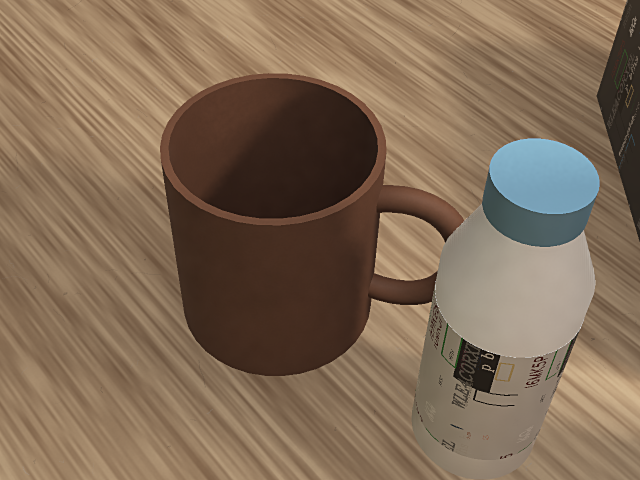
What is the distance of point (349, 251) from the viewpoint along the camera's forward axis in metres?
0.316

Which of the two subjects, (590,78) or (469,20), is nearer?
(590,78)

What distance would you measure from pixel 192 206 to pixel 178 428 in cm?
9.3

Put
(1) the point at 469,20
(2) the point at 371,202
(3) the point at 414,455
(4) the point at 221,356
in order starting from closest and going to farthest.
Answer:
(2) the point at 371,202
(3) the point at 414,455
(4) the point at 221,356
(1) the point at 469,20

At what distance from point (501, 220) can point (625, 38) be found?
23.2 cm

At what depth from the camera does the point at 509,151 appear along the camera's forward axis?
0.251m

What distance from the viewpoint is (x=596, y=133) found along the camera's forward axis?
0.458 m

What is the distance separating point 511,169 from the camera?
246 millimetres

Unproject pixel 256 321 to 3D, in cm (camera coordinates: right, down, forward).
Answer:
(-2.3, 3.0, 32.9)

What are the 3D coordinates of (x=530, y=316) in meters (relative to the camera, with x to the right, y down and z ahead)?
(0.061, 0.022, 0.257)

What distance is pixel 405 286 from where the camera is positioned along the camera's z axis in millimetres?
353

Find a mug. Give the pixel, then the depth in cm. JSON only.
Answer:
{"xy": [291, 265], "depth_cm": 30.6}

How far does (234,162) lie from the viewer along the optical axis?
368 millimetres

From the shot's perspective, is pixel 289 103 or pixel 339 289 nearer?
pixel 339 289

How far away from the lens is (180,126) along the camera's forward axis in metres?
0.327

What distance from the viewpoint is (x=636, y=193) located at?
16.24 inches

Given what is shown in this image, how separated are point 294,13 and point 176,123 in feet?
0.734

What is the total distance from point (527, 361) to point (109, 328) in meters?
0.180
